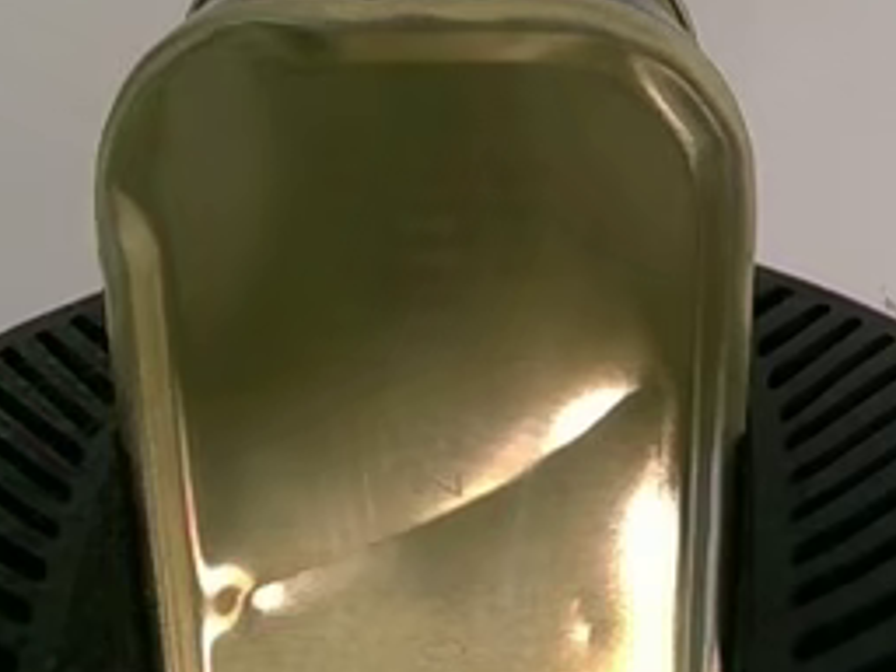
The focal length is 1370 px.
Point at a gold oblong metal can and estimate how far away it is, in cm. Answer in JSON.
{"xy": [428, 166], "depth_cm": 9.9}
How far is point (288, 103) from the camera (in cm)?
9.7
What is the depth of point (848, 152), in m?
0.328
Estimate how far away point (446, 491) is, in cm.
10.7
